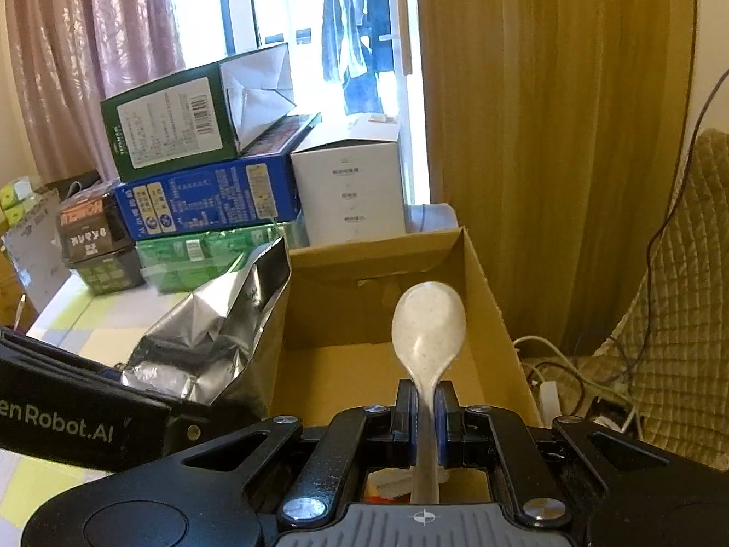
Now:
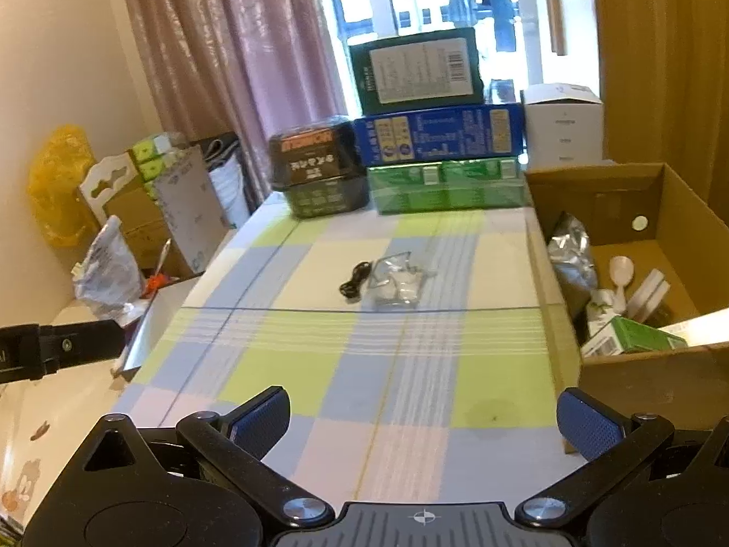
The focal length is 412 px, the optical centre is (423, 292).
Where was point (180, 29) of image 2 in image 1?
[52, 60]
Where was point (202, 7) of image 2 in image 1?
[70, 36]
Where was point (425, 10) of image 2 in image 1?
[300, 29]
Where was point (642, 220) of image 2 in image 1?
hidden
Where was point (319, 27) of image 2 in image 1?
[174, 54]
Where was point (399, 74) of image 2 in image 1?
[146, 131]
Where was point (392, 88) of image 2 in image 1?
[142, 149]
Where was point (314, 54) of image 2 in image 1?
hidden
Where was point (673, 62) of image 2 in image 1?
[528, 73]
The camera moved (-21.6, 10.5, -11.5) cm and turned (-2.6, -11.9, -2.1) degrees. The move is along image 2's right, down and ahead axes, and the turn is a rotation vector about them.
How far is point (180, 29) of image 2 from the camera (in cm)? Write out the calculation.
Match in image 1: (52, 60)
Lens distortion: too large to triangulate
Depth by eye: about 136.2 cm
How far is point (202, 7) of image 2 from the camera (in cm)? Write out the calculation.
Match in image 1: (70, 36)
Lens distortion: too large to triangulate
Depth by eye: about 126.5 cm
